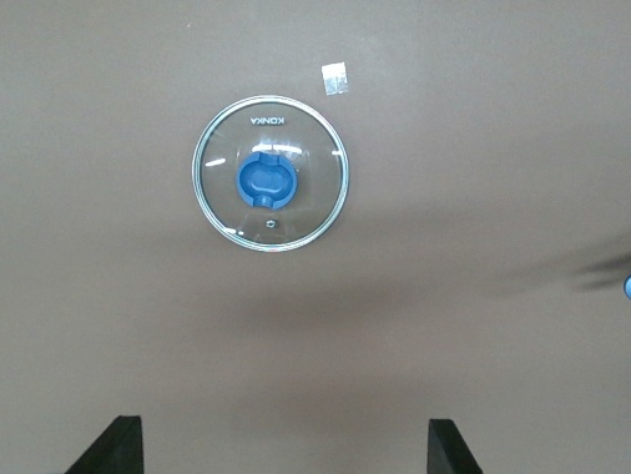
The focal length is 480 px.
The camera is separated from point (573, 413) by 60 cm.
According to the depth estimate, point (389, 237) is 55 cm from the camera.
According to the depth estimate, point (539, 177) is 53 cm from the camera.
